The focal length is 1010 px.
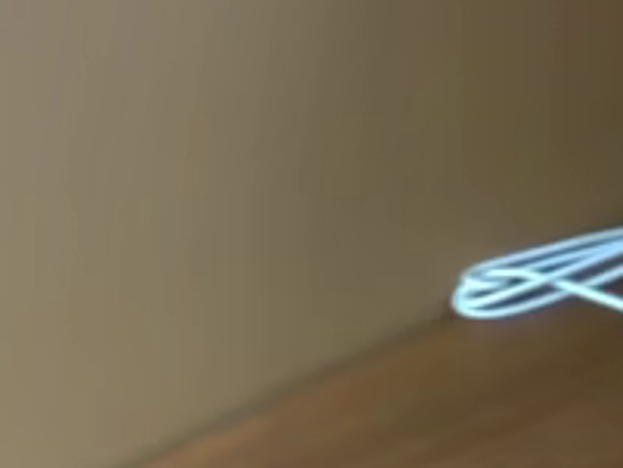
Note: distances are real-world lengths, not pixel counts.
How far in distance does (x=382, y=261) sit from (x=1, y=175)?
306mm

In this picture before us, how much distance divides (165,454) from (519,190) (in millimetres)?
349

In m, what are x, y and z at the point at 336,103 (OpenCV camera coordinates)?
(0.015, -0.089, 0.726)

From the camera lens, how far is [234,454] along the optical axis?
2.528 ft

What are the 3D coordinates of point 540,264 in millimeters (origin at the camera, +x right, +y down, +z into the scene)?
(182, 27, 836)

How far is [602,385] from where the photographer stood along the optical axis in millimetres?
743

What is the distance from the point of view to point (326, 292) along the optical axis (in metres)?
0.80

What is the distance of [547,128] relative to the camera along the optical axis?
81.0 cm

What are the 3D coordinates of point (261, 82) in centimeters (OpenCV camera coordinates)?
(-3.5, -10.1, 69.6)

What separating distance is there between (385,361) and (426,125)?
190mm

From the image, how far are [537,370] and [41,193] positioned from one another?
1.269 feet

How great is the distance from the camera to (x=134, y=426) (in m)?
0.78

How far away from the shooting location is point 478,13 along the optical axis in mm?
742

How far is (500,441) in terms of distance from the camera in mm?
719

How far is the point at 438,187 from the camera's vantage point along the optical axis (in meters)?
0.79

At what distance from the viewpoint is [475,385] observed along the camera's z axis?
77.3 centimetres

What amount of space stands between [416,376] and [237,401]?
14.4 centimetres

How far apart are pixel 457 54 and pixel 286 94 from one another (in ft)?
0.43
